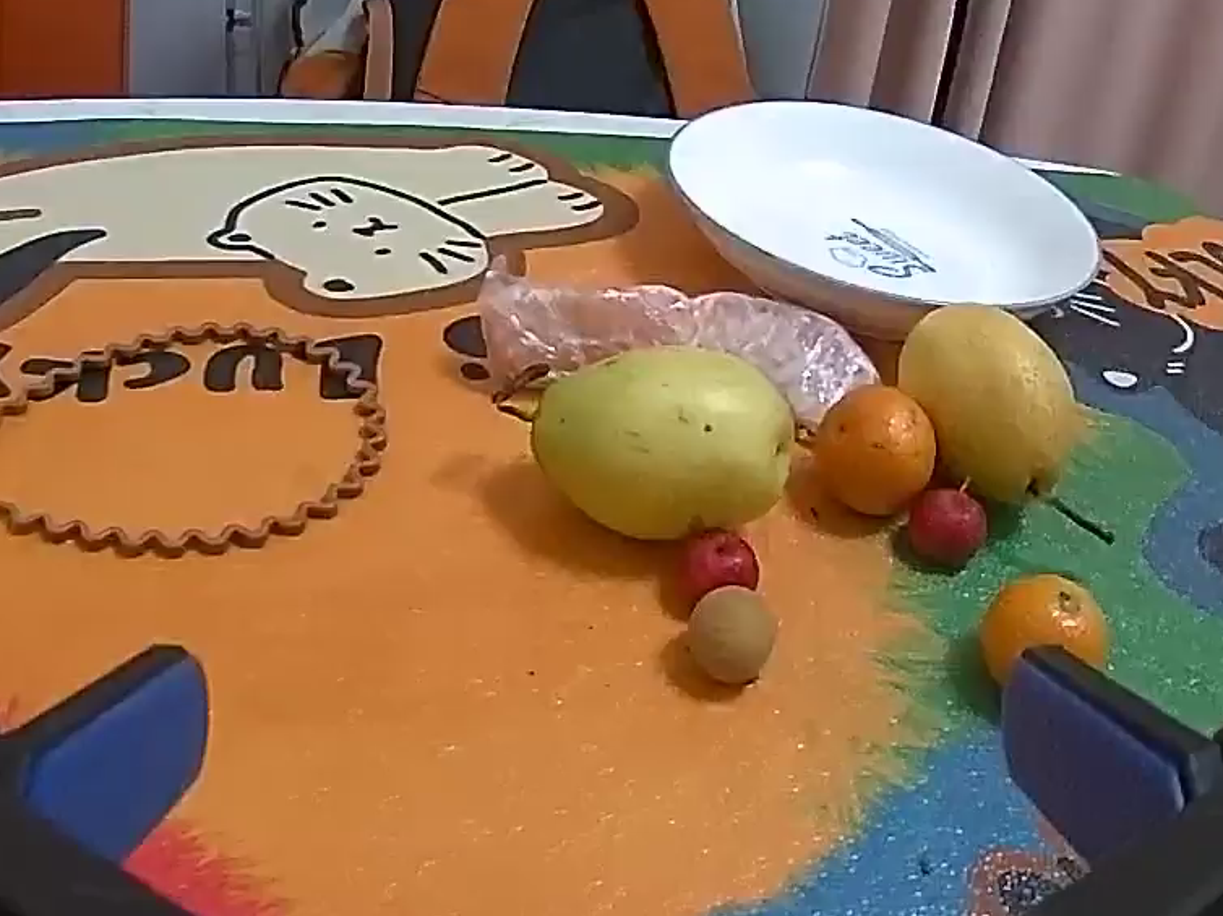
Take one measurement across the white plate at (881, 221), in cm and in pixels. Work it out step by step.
Physical size ≈ 19.6 cm
Edge pixels: (670, 153), (1077, 289)
Size in the image = sqrt((1077 - 670)^2 + (289 - 153)^2) = 429 px
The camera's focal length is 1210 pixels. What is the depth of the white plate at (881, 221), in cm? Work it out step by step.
Distance from the camera = focal length * physical size / size in the image = 1210 * 19.6 / 429 = 55.3 cm
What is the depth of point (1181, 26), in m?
1.820
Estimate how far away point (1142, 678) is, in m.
0.353
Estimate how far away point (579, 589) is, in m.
0.363
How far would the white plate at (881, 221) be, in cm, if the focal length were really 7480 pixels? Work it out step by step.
Distance from the camera = focal length * physical size / size in the image = 7480 * 19.6 / 429 = 341.7 cm
